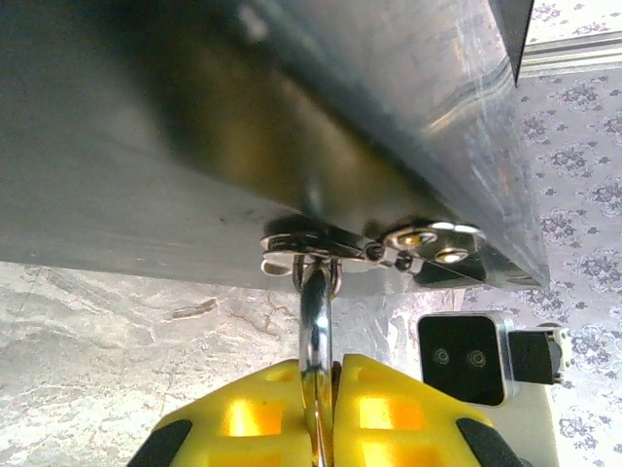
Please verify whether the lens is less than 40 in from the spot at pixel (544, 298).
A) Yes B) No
A
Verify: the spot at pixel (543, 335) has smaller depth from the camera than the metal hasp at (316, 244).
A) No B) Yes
A
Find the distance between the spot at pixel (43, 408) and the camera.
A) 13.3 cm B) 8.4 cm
A
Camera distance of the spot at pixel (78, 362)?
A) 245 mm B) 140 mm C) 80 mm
B
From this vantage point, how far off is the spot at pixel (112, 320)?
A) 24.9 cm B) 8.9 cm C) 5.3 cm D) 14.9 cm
D
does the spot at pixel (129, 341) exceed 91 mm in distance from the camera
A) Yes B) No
A
